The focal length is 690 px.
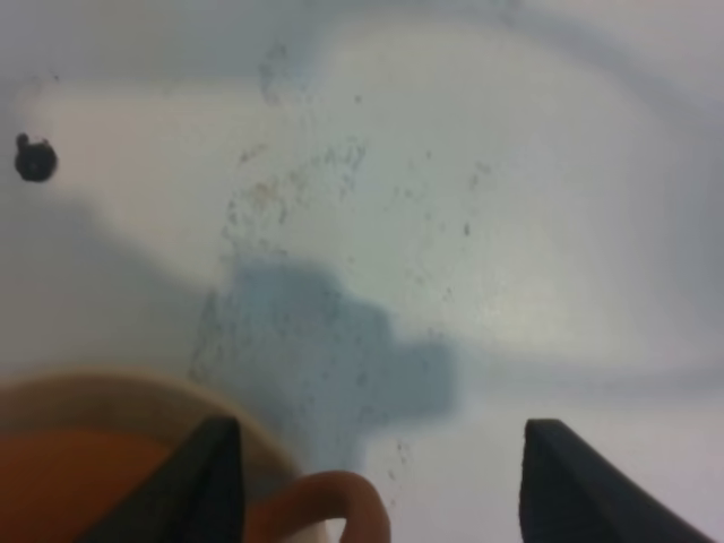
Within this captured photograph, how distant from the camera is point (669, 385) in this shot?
0.568ft

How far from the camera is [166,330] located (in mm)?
171

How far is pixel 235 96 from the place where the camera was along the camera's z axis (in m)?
0.166

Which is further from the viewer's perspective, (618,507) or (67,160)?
(67,160)

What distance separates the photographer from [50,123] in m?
0.166

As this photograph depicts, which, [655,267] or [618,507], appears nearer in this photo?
[618,507]

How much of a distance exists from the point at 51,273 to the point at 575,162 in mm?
130

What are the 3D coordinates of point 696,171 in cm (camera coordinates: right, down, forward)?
(8.0, -2.3, 16.5)

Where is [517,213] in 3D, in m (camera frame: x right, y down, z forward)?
(0.039, -0.013, 0.169)

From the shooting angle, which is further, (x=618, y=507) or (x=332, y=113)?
(x=332, y=113)

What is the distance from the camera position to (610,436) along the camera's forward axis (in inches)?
6.84

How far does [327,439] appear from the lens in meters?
0.173

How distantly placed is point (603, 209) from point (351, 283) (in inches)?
2.49

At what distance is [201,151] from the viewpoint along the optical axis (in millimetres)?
167

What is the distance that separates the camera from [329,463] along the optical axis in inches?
6.81

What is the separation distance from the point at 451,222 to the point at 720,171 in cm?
6.4

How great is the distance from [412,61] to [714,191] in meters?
0.078

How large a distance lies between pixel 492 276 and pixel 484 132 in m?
0.035

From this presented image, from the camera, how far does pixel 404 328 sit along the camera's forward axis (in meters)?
0.171

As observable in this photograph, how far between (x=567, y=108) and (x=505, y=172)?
0.81 inches

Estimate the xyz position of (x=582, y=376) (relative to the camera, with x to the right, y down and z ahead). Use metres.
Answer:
(0.056, 0.027, 0.173)
